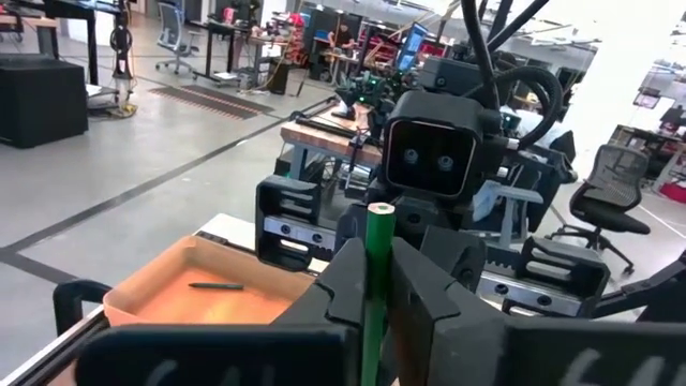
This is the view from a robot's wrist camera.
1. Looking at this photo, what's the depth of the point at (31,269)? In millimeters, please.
about 1647 millimeters
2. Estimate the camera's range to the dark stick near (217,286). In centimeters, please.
about 58.6 centimeters
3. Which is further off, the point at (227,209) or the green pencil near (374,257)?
the point at (227,209)
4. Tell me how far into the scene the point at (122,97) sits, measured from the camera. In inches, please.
about 143.9 inches
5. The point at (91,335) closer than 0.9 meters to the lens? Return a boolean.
true
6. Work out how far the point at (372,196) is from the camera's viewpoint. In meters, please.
about 0.220 meters
